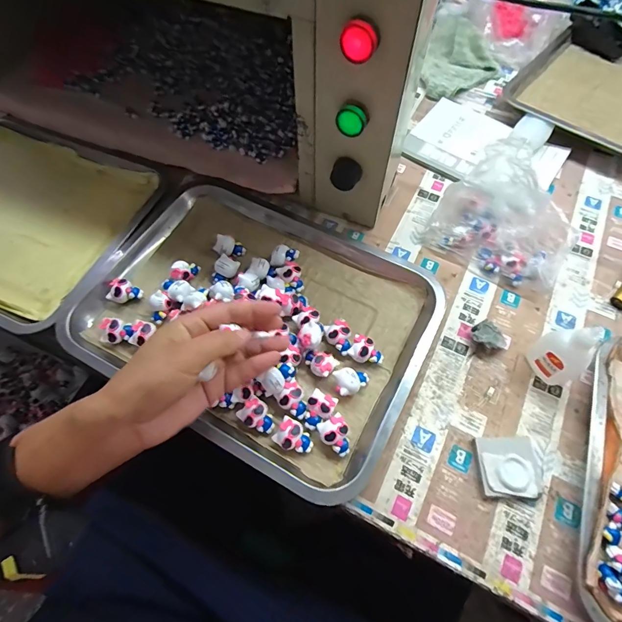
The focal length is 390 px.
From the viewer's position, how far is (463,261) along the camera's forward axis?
1.483 feet

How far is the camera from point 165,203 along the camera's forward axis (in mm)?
482

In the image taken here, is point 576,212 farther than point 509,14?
No

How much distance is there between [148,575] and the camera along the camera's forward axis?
1.414 feet

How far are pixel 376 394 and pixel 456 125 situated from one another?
16.57 inches

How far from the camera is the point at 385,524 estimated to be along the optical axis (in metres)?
0.328

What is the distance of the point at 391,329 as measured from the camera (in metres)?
0.410

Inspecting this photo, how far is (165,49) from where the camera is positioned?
62.5 centimetres

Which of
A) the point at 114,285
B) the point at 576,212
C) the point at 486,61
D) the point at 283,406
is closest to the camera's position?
the point at 283,406

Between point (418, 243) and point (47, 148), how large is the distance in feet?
1.766

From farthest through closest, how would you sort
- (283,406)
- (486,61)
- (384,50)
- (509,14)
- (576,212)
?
1. (509,14)
2. (486,61)
3. (576,212)
4. (283,406)
5. (384,50)

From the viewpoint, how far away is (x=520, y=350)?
0.402 metres

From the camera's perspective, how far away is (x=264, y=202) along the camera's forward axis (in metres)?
0.485

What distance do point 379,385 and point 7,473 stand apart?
0.301 metres

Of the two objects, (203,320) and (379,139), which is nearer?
(203,320)

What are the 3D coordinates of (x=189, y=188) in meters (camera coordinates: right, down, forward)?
(-0.157, -0.158, 0.497)

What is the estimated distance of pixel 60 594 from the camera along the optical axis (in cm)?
39.3

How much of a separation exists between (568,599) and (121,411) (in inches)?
14.64

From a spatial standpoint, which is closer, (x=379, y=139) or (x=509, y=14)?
(x=379, y=139)

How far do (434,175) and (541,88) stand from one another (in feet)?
0.798

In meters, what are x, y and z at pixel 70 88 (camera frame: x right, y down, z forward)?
(-0.378, -0.350, 0.606)

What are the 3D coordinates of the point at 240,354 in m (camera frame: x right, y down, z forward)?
(-0.059, 0.037, 0.323)

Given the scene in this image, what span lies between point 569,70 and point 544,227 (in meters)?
0.379
